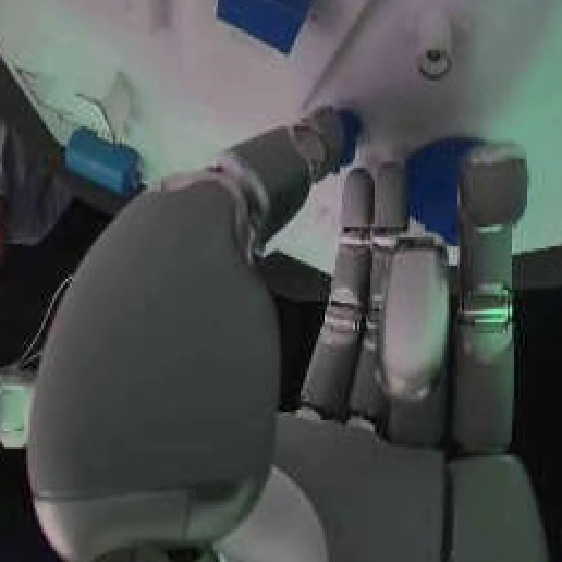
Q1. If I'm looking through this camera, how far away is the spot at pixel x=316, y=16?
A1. 2.8 in.

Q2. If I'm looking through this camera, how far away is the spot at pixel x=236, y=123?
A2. 5.7 in.

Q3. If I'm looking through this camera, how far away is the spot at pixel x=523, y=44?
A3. 2.3 in.

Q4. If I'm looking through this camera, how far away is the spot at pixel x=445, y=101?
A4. 3.6 in.

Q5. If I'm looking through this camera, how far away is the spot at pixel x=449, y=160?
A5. 4.1 in.

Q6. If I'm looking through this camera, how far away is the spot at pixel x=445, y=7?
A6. 2.4 in.

